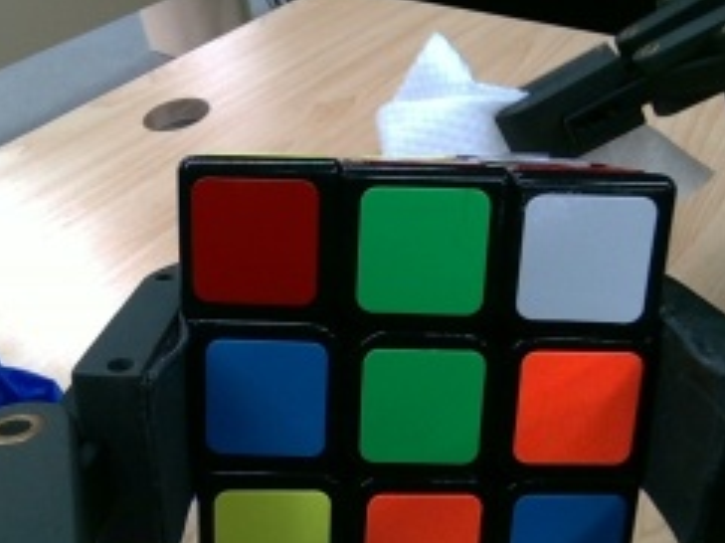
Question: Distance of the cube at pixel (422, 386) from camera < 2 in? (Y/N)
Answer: N.

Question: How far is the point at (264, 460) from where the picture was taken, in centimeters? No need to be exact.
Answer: 8 cm.

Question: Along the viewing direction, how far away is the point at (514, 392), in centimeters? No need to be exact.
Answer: 8 cm.

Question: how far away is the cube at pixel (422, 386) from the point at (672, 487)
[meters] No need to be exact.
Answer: 0.03 m.

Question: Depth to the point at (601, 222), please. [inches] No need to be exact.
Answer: 3 in.

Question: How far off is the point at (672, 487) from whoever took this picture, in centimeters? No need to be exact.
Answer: 8 cm.

